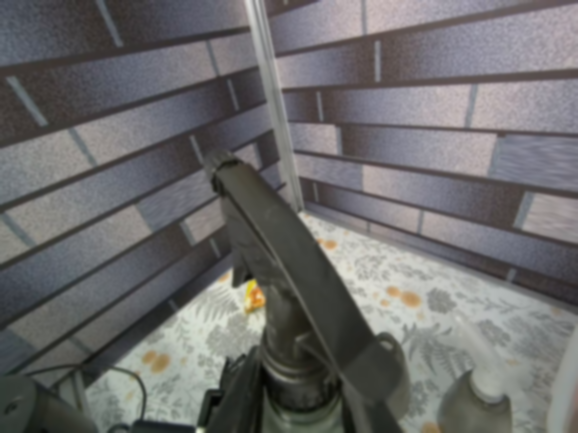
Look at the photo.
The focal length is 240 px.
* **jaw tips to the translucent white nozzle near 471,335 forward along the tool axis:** 128 millimetres
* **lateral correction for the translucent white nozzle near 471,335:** Right
